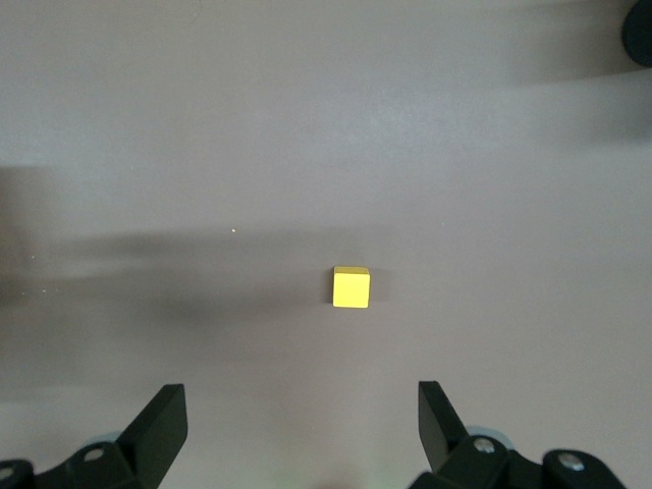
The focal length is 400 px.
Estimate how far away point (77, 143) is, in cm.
56.2
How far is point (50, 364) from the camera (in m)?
0.63
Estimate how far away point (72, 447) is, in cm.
65.5
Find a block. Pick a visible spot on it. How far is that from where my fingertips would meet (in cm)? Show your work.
Where the fingertips would meet: at (302, 389), depth: about 16.4 cm
Block: at (351, 287), depth: about 54.8 cm
Forward = object depth - fingertip depth = 54.8 - 16.4 = 38.4 cm
Right of the fingertips: about 4.3 cm
Down from the fingertips: about -0.2 cm
Distance = sqrt(forward^2 + right^2 + down^2) = sqrt(38.4^2 + 4.3^2 + (-0.2)^2) = 38.6 cm
